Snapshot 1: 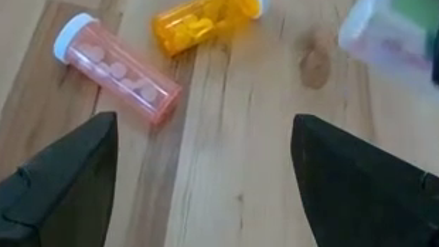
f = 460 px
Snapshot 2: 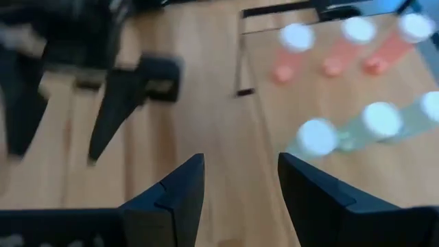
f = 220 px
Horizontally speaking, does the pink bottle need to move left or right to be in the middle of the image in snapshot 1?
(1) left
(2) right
2
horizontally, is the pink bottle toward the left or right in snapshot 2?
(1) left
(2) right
2
